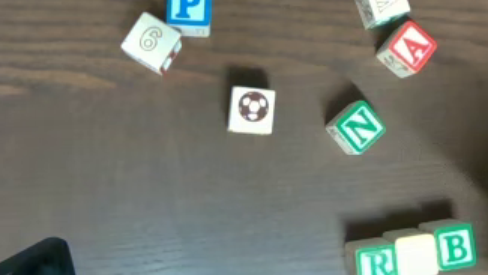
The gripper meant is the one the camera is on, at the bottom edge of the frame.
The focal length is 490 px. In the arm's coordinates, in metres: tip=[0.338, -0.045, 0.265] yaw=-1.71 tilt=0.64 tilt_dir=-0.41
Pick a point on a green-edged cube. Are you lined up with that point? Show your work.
Green-edged cube: at (454, 232)
Where the gripper would land if lowered vertically: (229, 198)
Error right in the picture ≈ 0.163 m
Error up in the picture ≈ -0.023 m
Picture right, in the arm's axes = (cos(yaw), sin(yaw)) = (cos(-1.71), sin(-1.71)) = (-0.139, -0.990)
Picture up, in the arm's axes = (-sin(yaw), cos(yaw)) = (0.990, -0.139)
Move = error right × picture right + error up × picture up = 0.163 × (-0.139, -0.990) + (-0.023) × (0.990, -0.139) = (-0.045, -0.158) m
Target = tip + move = (0.338, -0.045) + (-0.045, -0.158) = (0.293, -0.203) m
Length of the move = √((-0.045)² + (-0.158)²) = 0.164 m
Lined up (within 0.02 m)? 0.164 ≥ 0.02, so no
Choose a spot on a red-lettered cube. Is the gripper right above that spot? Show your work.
Red-lettered cube: at (410, 47)
Where the gripper would land if lowered vertically: (229, 198)
Error right in the picture ≈ 0.130 m
Error up in the picture ≈ 0.113 m
Picture right, in the arm's axes = (cos(yaw), sin(yaw)) = (cos(-1.71), sin(-1.71)) = (-0.139, -0.990)
Picture up, in the arm's axes = (-sin(yaw), cos(yaw)) = (0.990, -0.139)
Move = error right × picture right + error up × picture up = 0.130 × (-0.139, -0.990) + 0.113 × (0.990, -0.139) = (0.094, -0.144) m
Target = tip + move = (0.338, -0.045) + (0.094, -0.144) = (0.432, -0.189) m
Length of the move = √(0.094² + (-0.144)²) = 0.172 m
Lined up (within 0.02 m)? 0.172 ≥ 0.02, so no
